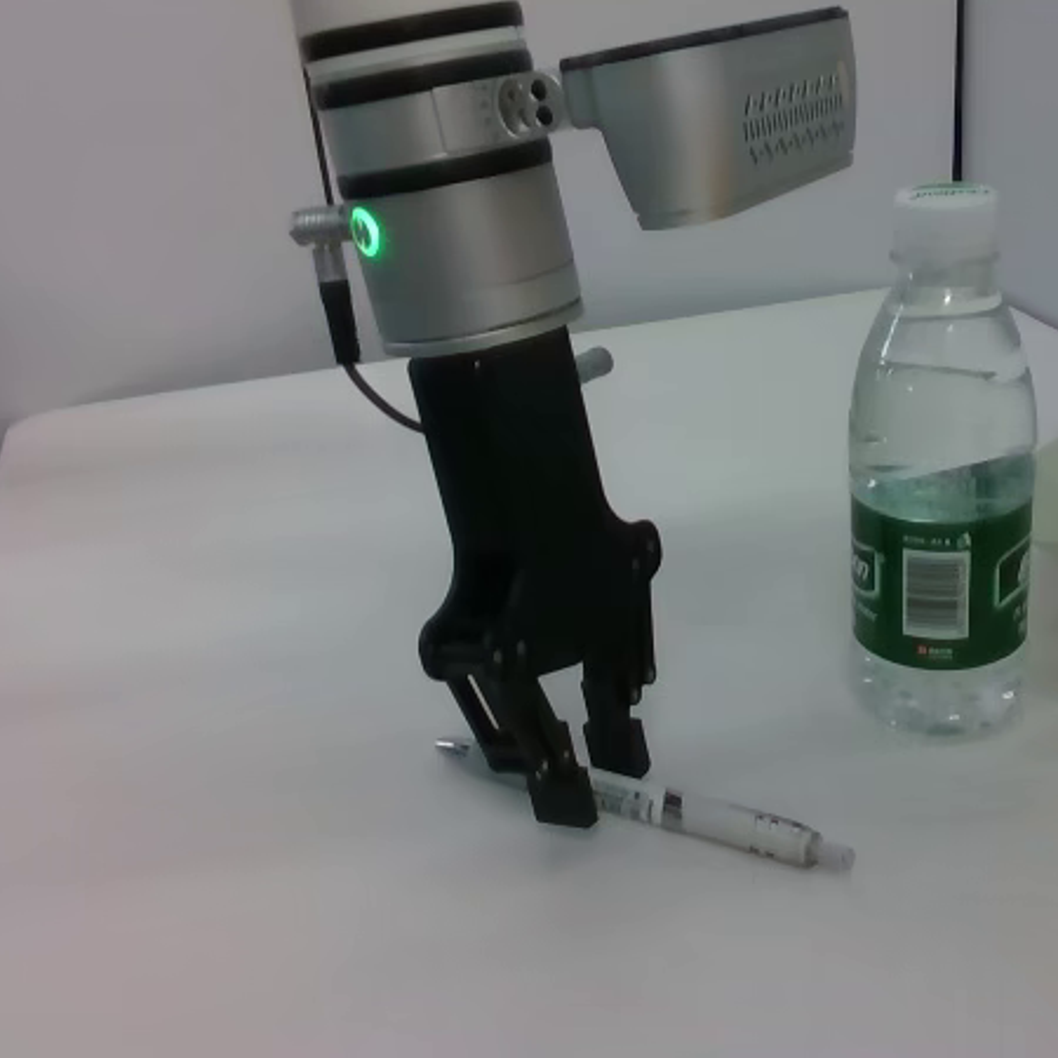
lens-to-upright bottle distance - 43.9 centimeters
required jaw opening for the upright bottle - 5.7 centimeters
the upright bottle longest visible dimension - 18.2 centimeters
